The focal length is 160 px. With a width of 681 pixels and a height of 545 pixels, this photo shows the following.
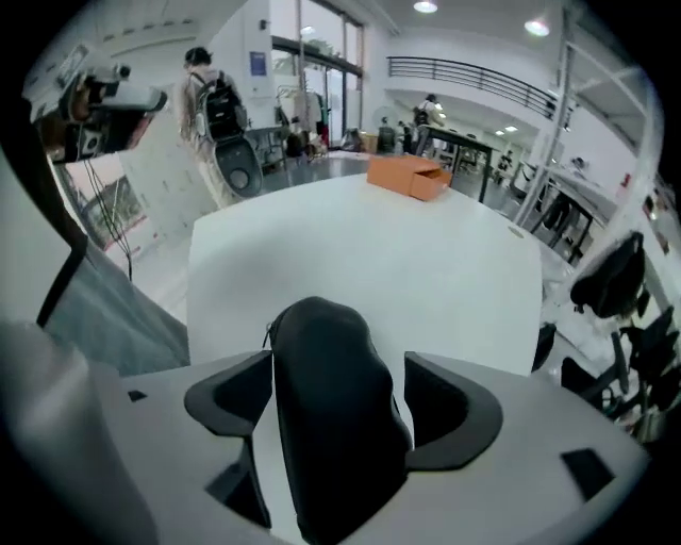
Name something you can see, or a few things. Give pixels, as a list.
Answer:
- case (332, 374)

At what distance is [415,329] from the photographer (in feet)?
0.555

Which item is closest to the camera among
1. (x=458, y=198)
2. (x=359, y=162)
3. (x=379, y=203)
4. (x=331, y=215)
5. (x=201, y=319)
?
(x=201, y=319)

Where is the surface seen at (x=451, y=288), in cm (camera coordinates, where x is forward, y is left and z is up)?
(20.7, -16.5, -2.3)

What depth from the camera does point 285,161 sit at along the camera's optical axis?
2066 mm

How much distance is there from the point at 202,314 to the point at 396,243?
0.310 metres

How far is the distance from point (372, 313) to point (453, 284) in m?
0.140

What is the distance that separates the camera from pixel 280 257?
0.235m

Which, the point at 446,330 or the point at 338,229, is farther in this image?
the point at 338,229

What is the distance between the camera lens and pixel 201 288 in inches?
7.45

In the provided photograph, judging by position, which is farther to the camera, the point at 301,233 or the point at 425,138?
the point at 425,138

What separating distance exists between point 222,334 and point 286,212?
26.6 centimetres

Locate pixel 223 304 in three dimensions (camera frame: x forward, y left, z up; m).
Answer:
(0.177, 0.145, -0.040)

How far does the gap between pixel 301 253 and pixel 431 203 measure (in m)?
0.390

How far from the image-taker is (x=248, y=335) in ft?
0.509

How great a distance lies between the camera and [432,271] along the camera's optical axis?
0.228m

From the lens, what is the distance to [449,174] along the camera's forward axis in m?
0.444

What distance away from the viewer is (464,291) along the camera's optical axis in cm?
20.4
